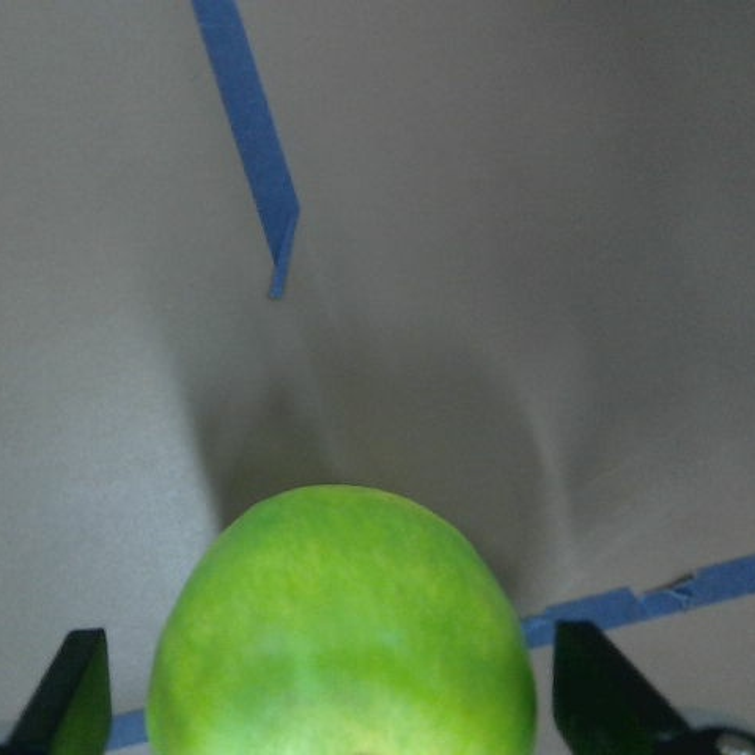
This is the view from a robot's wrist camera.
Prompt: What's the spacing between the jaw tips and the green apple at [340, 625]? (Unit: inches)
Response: The gap is 1.5 inches.

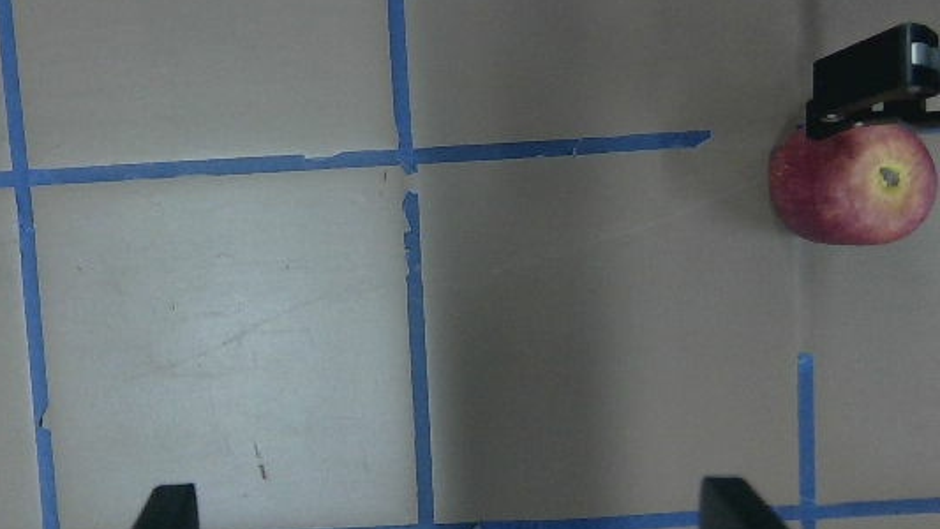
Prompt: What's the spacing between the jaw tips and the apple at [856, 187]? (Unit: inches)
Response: The gap is 14.6 inches.

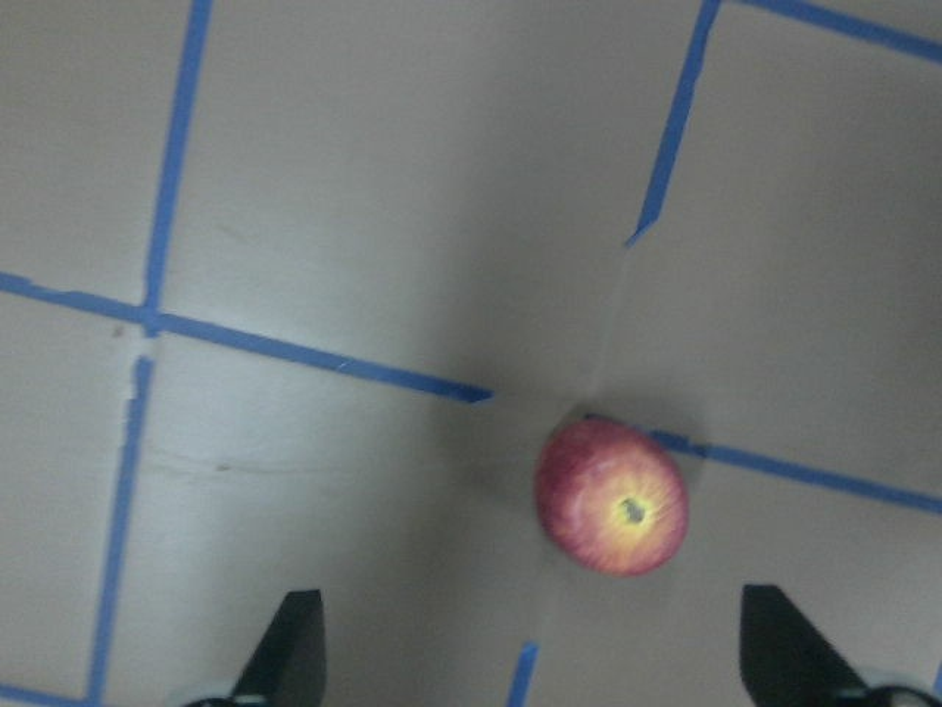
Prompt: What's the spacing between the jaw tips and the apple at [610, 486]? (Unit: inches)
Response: The gap is 6.5 inches.

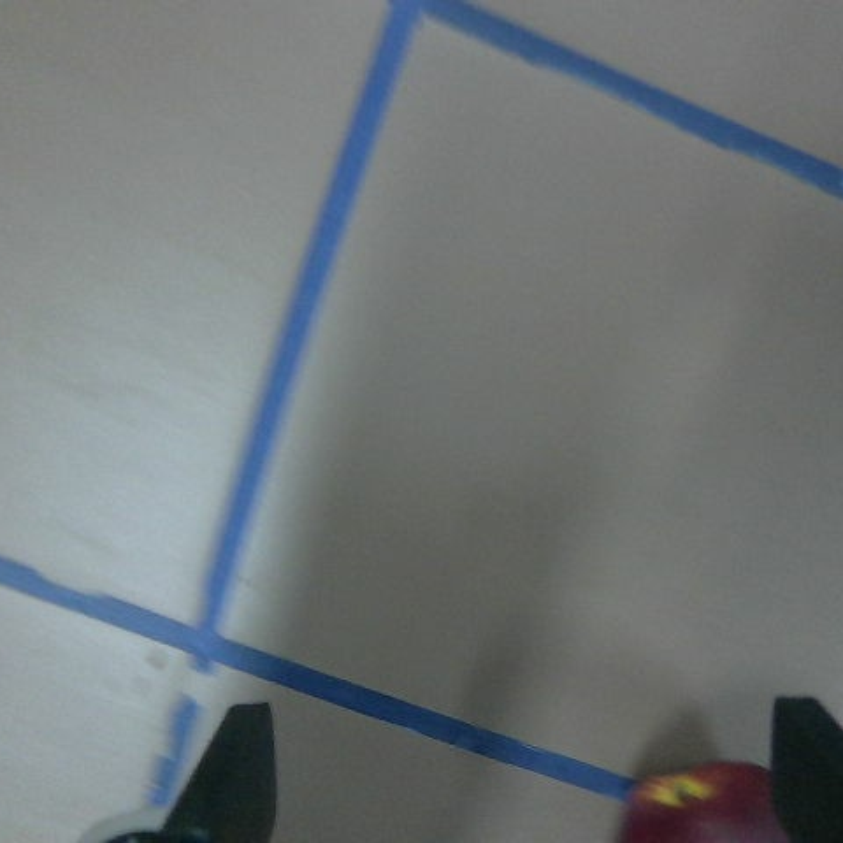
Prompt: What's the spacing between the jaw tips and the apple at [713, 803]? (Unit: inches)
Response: The gap is 7.7 inches.

